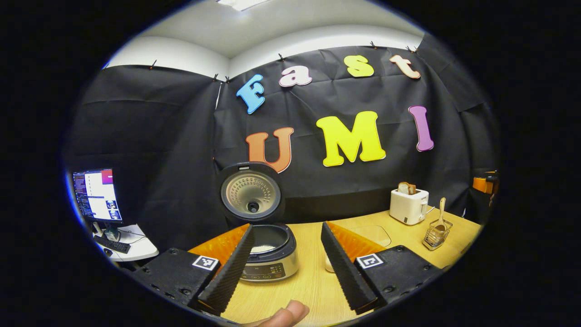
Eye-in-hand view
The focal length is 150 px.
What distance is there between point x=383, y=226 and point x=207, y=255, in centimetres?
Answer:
Roughly 65.7 centimetres.
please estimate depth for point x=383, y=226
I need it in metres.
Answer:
Roughly 0.474 metres.
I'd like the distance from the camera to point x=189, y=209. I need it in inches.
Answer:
Roughly 27.9 inches.
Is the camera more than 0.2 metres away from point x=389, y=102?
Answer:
Yes.
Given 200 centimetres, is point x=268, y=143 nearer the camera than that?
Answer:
Yes.
